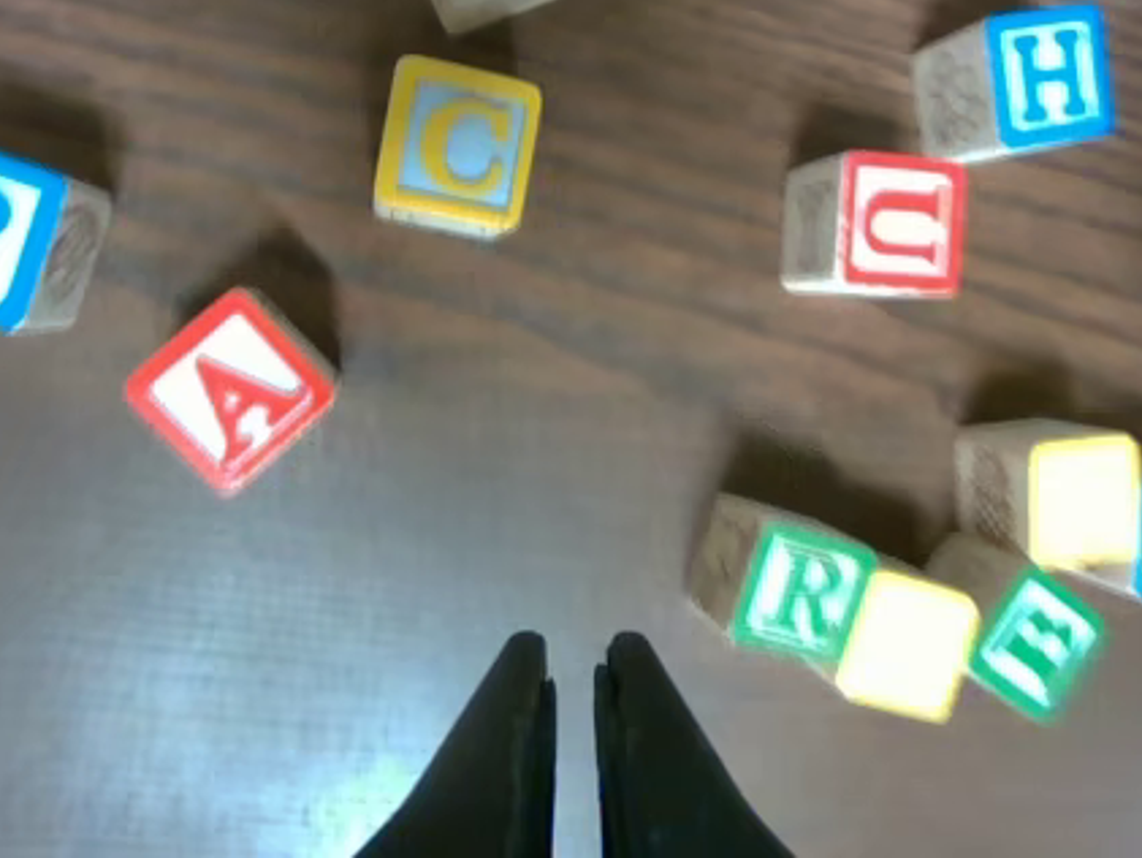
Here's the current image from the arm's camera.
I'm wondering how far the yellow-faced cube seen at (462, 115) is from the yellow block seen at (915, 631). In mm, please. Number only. 154
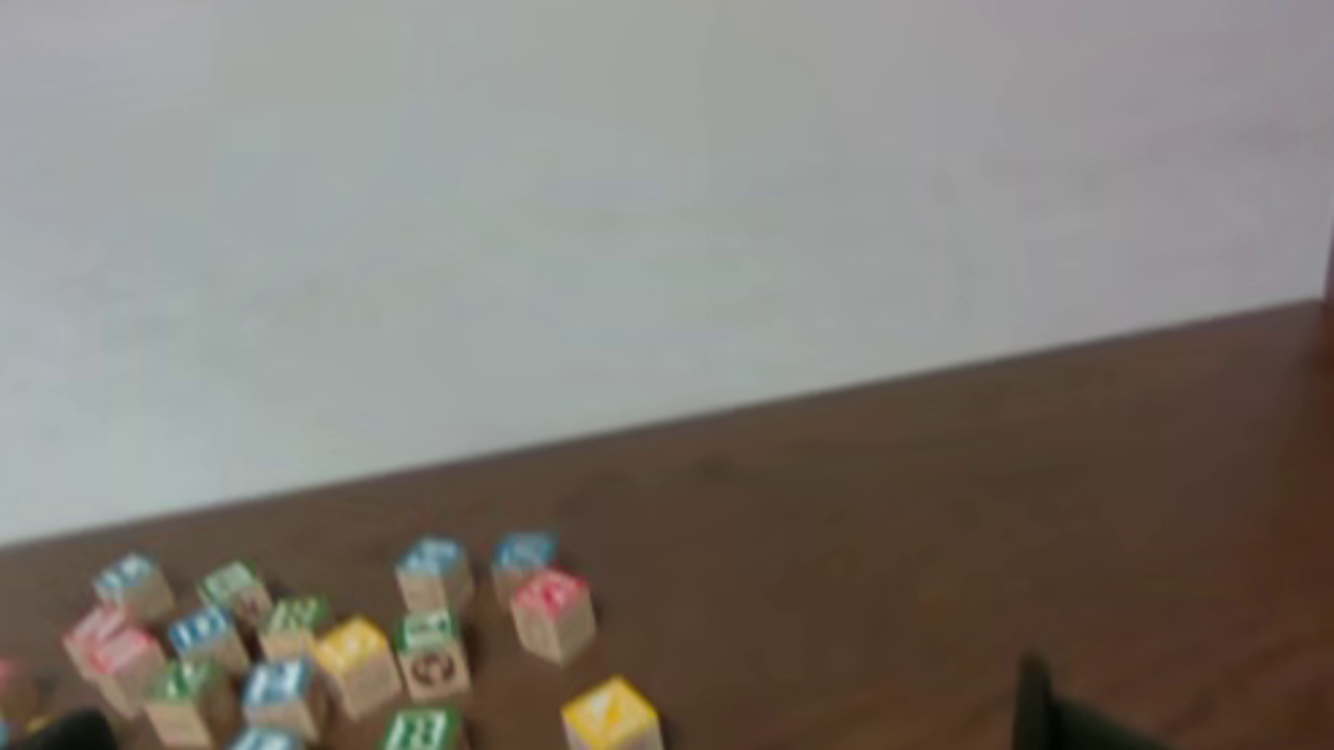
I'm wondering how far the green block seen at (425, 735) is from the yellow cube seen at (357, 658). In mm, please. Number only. 70
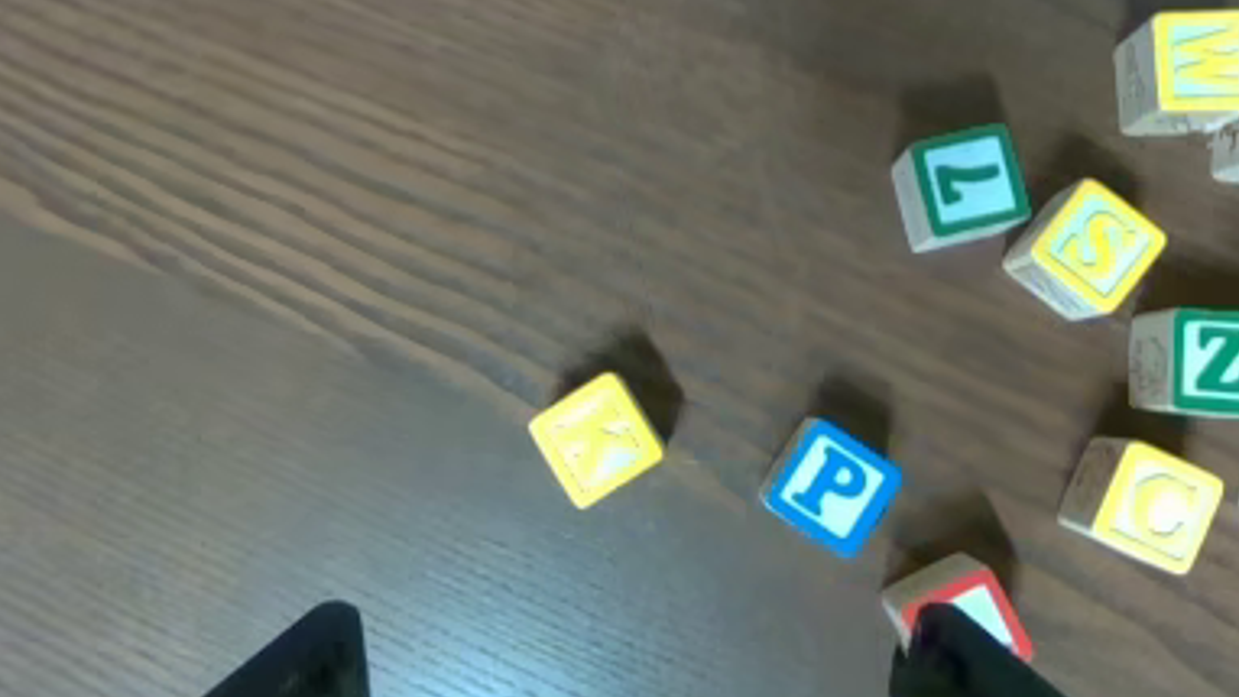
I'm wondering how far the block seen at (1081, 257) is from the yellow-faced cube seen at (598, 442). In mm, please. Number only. 152
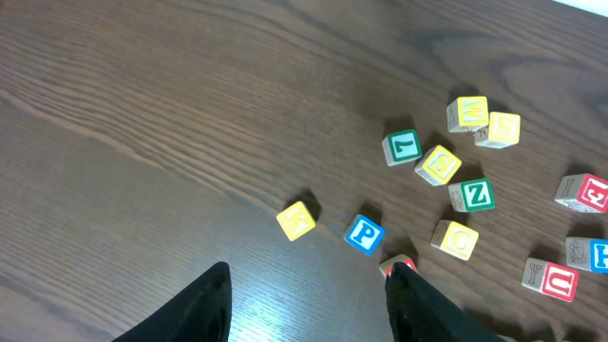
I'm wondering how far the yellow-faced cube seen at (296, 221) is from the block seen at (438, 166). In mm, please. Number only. 154
